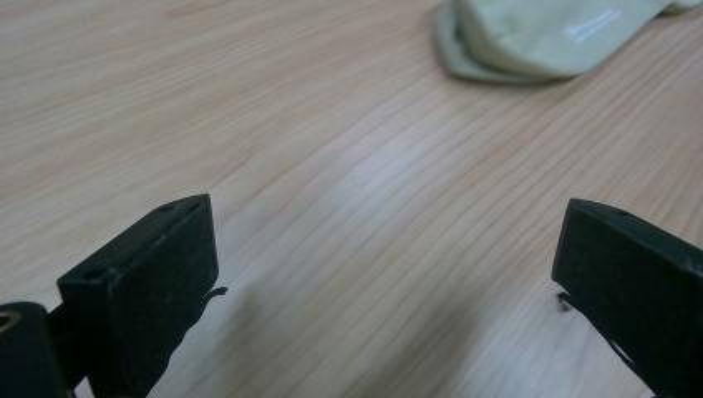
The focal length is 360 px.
Input: Estimate the distance from the camera to point (169,72). Report lengths in millimeters. Answer in JSON.
Output: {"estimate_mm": 154}
Input: Who's farther from the camera here, point (345,169) or point (264,350)? Answer in JSON.
Output: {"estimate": "point (345,169)"}
Input: Which is the more faraway one, point (58,151) or point (564,58)? Answer in JSON.
Output: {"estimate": "point (564,58)"}
